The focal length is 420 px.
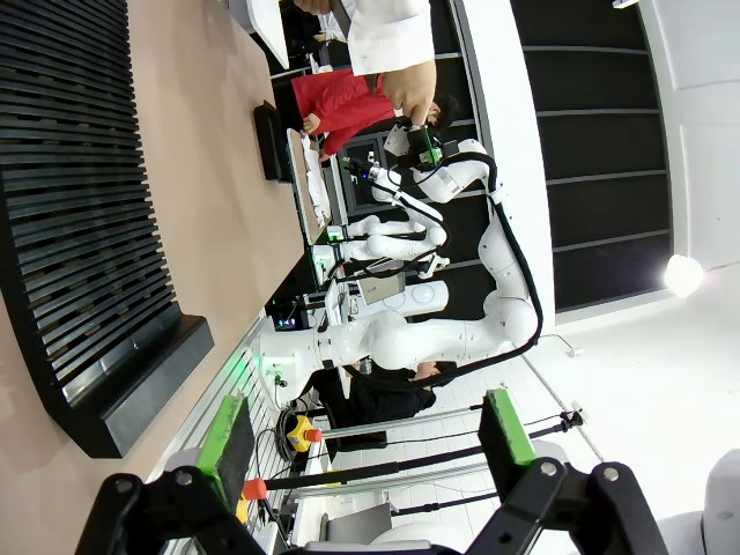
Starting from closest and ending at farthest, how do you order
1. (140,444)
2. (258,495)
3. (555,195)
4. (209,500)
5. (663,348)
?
(209,500), (140,444), (258,495), (663,348), (555,195)

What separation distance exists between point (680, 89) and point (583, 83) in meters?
1.394

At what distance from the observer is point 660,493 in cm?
228.2

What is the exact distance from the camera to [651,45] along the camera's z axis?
4.068 metres

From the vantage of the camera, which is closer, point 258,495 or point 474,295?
point 258,495

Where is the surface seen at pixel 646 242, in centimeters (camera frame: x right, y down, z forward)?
(395.5, -59.2, 505.2)

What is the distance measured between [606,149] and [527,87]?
4.521 feet

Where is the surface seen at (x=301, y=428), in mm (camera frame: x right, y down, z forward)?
(-189, 399, 1100)

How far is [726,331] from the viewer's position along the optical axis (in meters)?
3.847

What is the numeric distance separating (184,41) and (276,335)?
30.99 inches

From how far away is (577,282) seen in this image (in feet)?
17.237

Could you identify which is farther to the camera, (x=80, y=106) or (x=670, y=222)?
(x=670, y=222)

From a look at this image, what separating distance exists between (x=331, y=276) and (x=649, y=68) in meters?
5.206

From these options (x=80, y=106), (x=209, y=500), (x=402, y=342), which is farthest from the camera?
(x=402, y=342)

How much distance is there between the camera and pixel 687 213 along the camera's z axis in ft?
14.969

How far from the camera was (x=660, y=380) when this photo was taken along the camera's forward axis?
3511mm

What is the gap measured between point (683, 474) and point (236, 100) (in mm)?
3637

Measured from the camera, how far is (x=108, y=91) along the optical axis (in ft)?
0.856

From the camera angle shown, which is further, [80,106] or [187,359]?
[187,359]

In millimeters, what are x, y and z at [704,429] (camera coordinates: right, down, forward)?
(2947, 1282, 2671)

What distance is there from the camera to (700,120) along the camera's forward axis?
12.277 feet

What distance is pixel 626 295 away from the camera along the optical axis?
5.317 metres

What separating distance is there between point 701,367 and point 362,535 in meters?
4.340
